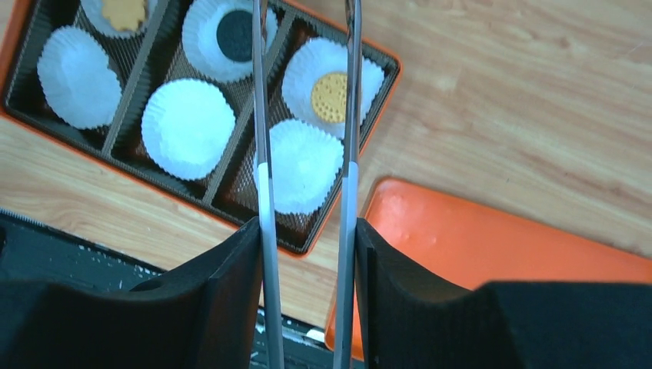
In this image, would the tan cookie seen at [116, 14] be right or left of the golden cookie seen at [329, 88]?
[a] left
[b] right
[a]
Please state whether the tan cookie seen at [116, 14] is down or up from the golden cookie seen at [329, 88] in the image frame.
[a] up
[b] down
[a]
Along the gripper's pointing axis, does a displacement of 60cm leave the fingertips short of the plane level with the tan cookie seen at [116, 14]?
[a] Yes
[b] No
[b]
